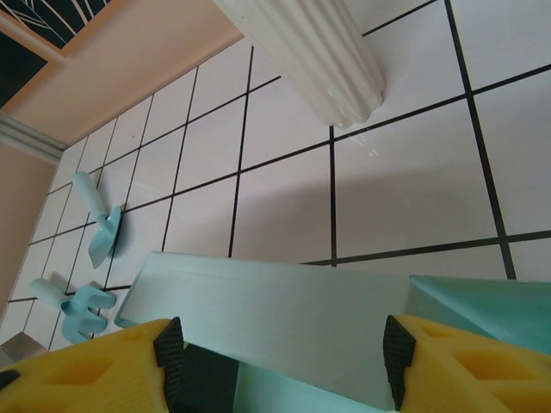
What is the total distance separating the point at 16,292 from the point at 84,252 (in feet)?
0.68

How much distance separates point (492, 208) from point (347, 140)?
11.4 cm

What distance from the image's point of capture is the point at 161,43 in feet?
1.58

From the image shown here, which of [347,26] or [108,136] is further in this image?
[108,136]

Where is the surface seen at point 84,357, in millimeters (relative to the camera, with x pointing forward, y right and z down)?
(71, -40, 31)

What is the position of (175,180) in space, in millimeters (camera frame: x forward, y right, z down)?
(394, -116, -35)

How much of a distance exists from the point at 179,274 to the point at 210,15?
395mm

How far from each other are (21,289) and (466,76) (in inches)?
26.41

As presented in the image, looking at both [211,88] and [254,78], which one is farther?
[211,88]

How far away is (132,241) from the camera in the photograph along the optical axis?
1.316 ft

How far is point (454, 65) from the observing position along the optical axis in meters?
0.23

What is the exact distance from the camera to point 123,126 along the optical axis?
0.54 meters

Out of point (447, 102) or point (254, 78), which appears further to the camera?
point (254, 78)

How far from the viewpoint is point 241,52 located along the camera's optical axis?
1.341 ft

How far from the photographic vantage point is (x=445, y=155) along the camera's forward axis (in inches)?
8.45

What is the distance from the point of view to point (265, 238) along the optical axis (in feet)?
0.92

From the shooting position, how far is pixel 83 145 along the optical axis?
0.63m
